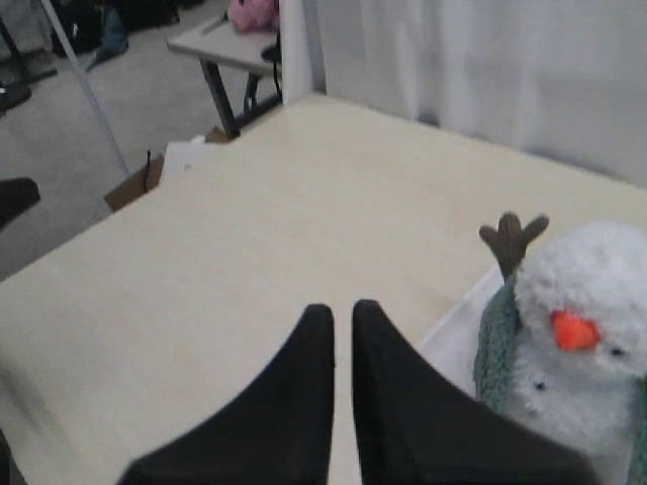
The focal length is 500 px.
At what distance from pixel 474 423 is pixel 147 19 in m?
3.91

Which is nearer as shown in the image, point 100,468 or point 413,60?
point 100,468

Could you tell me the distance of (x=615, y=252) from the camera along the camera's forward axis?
12.91 inches

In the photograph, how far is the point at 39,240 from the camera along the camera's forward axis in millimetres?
1947

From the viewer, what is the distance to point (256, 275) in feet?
2.05

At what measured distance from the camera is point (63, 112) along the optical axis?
9.196 ft

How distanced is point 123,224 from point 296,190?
26.1 centimetres

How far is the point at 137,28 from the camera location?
137.18 inches

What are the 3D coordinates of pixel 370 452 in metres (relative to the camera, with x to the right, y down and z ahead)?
(0.008, 0.039, 0.085)

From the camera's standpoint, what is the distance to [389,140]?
32.37 inches

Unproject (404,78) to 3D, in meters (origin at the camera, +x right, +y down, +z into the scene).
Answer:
(0.137, -0.240, 0.827)

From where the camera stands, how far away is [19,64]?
11.052 ft

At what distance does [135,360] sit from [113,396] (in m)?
0.04

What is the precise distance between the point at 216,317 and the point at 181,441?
1.751 ft

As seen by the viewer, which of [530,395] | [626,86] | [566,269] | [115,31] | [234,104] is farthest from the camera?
[115,31]

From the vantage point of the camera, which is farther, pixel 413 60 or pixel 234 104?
pixel 234 104

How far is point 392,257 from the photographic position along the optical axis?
61.9 centimetres

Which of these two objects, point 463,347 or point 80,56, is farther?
point 80,56

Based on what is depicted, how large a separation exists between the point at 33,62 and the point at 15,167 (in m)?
1.41

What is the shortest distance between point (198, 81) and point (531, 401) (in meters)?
2.76

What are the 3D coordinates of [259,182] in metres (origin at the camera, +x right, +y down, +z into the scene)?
(-0.099, -0.064, 0.782)

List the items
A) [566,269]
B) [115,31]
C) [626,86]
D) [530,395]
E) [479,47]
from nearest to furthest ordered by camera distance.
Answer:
[566,269] → [530,395] → [626,86] → [479,47] → [115,31]

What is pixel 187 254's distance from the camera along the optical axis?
0.67 metres
